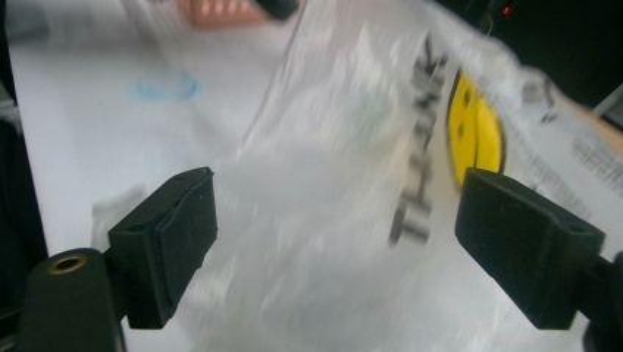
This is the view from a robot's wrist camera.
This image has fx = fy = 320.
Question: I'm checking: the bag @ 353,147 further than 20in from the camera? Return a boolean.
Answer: False

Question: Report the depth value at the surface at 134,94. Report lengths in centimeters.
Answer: 26.6cm

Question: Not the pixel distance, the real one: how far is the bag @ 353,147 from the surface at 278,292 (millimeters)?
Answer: 140mm

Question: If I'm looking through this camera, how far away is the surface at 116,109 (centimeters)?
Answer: 25.1cm

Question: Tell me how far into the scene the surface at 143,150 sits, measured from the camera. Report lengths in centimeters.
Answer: 23.1cm

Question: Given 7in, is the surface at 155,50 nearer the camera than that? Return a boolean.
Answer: False

